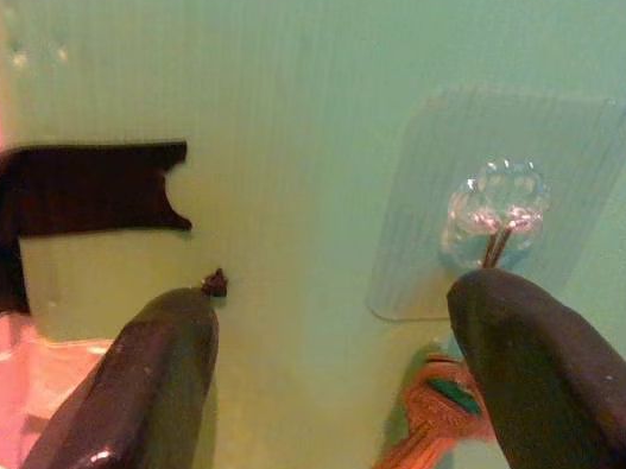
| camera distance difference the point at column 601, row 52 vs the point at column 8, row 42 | 26 mm |
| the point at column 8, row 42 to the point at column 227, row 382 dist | 85 mm |
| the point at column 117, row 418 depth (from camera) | 60 mm |
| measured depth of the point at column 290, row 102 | 90 mm |
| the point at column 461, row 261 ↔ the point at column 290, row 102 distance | 58 mm |
